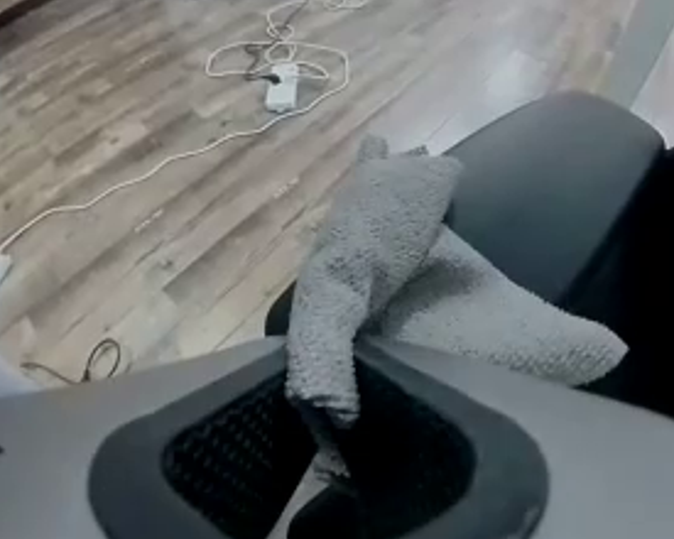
1. What's the camera depth reading for the cloth @ column 390, row 256?
about 116 mm
2. For this image, determine the depth of the point at column 50, row 135.
about 1059 mm
3. Which is nearer to us in this shot, the point at column 393, row 314 or the point at column 18, row 15?
the point at column 393, row 314
